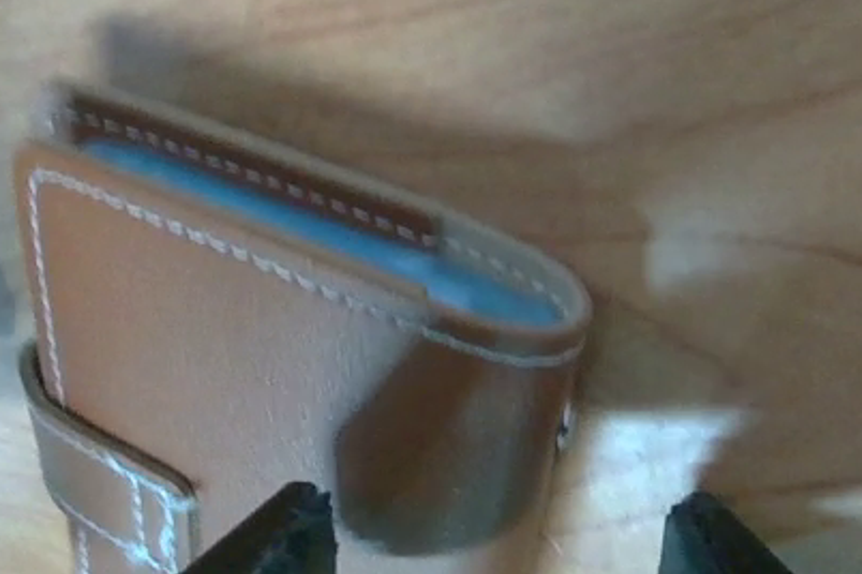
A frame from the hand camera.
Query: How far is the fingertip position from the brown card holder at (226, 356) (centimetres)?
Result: 3.7
